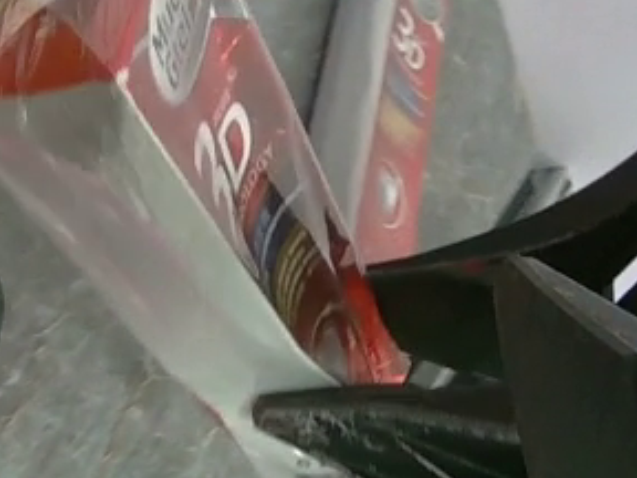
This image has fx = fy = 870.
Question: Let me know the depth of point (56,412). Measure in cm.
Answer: 30.5

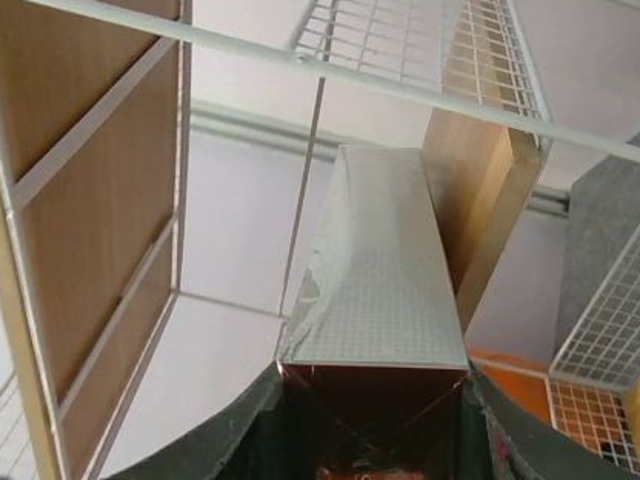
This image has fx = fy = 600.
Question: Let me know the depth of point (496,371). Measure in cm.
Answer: 50.8

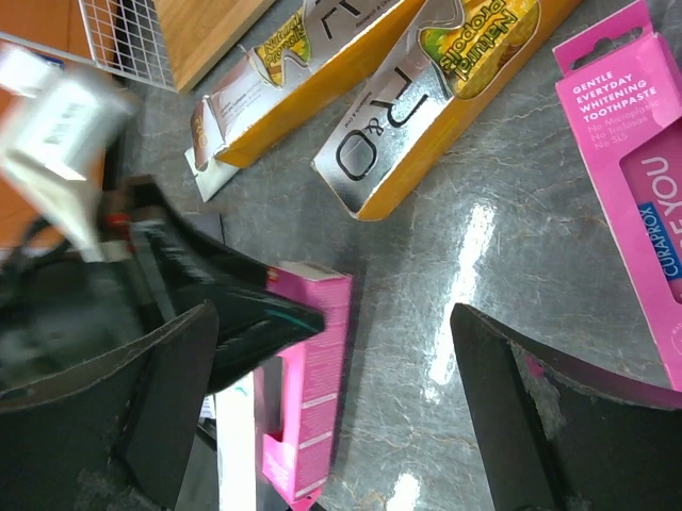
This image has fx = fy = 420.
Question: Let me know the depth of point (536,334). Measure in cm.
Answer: 21.9

